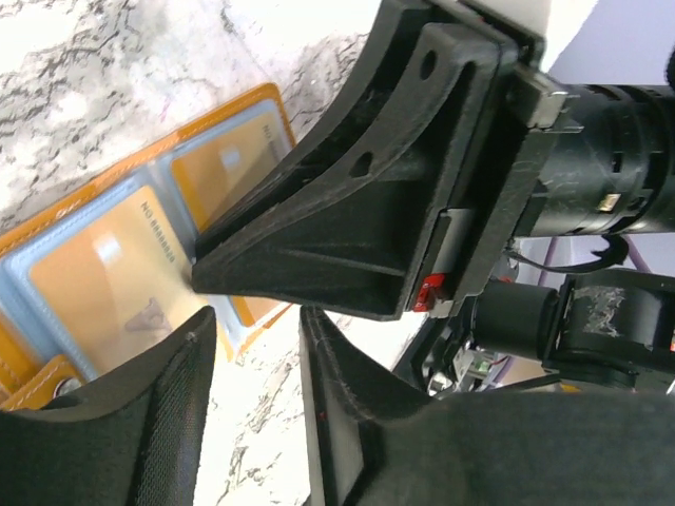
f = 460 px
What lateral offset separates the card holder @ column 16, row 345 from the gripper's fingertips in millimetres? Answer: left by 75
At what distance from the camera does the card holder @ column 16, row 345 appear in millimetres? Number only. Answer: 141
